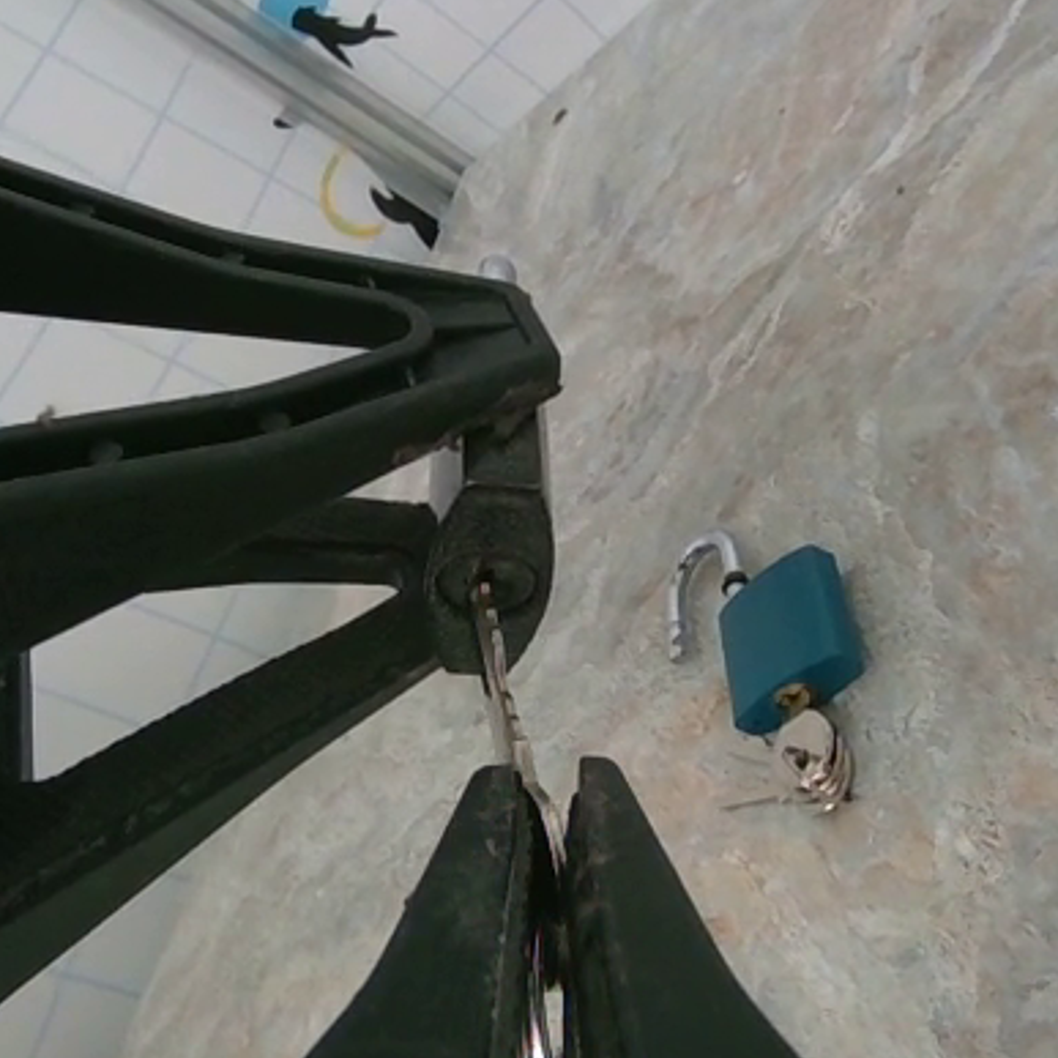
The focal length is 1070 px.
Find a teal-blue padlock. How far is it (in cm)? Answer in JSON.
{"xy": [794, 643], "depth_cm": 25.6}
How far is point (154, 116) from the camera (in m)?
0.74
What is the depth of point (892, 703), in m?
0.24
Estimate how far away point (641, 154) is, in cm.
52.5
